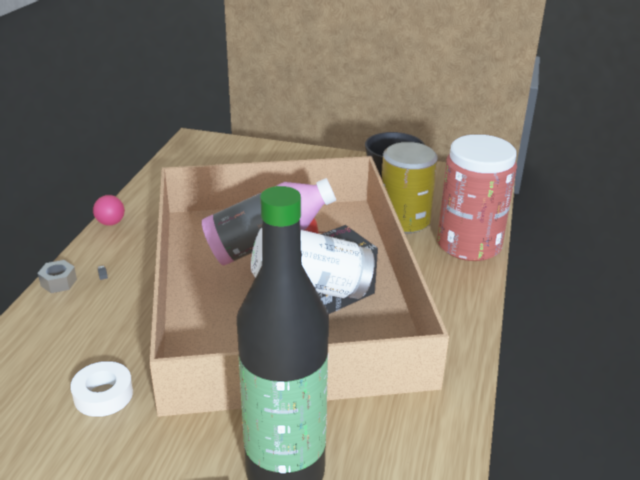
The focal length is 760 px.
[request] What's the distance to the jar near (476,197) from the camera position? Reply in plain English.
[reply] It's roughly 95.2 centimeters from the lens.
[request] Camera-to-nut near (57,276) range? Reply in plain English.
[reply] Somewhere near 93.7 centimeters.
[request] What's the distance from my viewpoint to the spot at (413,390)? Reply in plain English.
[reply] Estimated at 80.7 centimeters.
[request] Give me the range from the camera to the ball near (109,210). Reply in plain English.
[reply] Around 104.6 centimeters.
